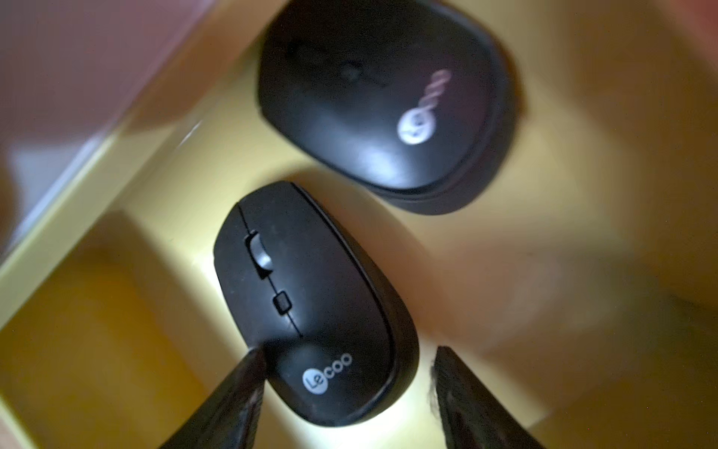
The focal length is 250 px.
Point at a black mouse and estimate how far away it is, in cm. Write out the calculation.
Location: (318, 307)
Edges: (248, 195), (378, 412)
Size in pixels = √((378 - 248)² + (412 - 195)²) = 253 px
Actual size ≈ 8.8 cm
Depth = focal length × actual size / size in pixels = 250 × 8.8 / 253 = 8.7 cm
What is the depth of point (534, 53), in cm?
9.7
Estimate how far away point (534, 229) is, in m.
0.101
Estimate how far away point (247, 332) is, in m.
0.097
